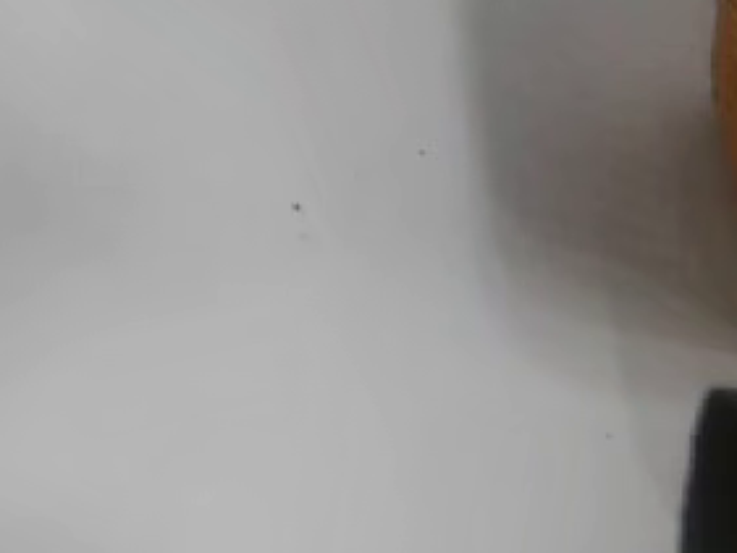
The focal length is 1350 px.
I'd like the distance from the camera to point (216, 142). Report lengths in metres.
0.480 metres
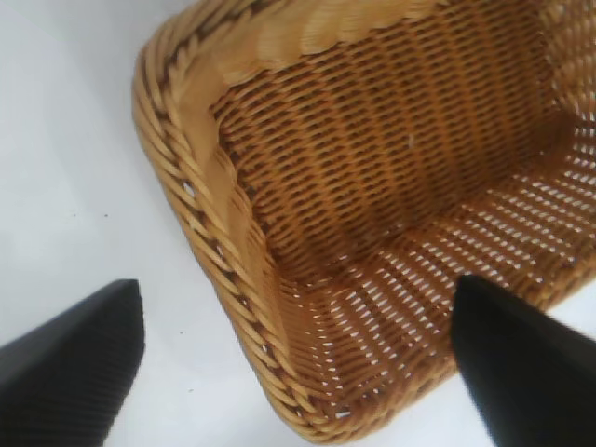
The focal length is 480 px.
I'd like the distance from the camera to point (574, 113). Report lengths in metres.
0.307 metres
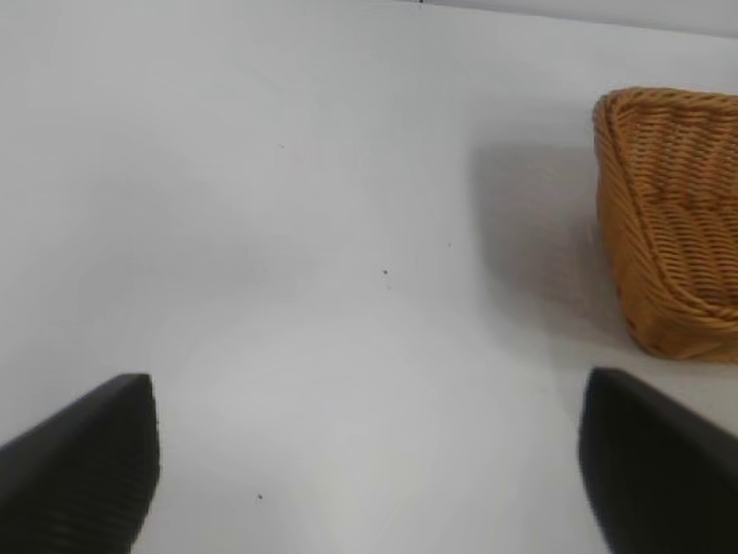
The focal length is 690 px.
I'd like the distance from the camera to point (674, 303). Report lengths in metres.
0.375 metres
